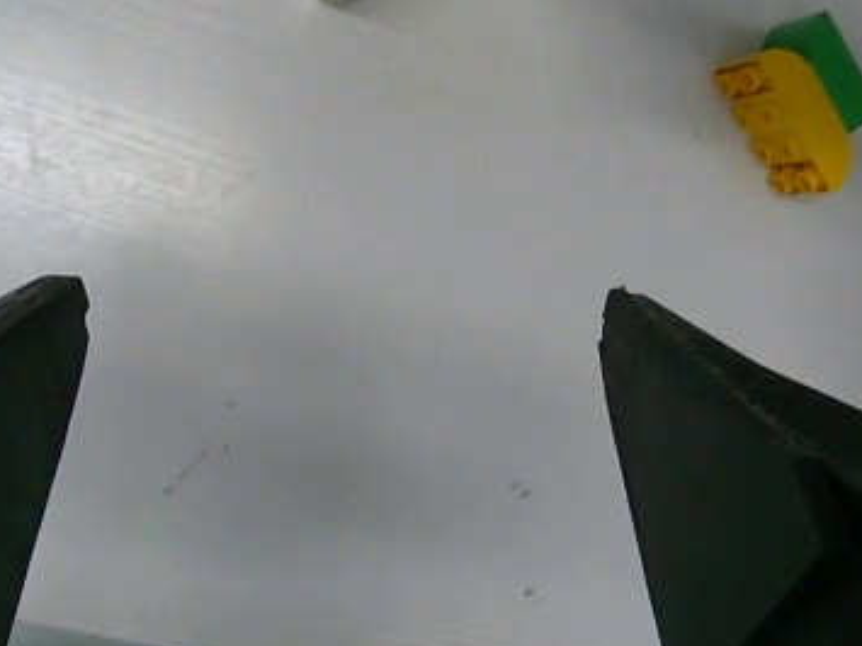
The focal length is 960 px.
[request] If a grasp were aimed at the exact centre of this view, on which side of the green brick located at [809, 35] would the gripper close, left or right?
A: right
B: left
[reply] B: left
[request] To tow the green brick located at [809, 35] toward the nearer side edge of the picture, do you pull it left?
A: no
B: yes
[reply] A: no
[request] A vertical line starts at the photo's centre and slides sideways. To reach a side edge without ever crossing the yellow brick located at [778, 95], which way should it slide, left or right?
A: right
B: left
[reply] B: left
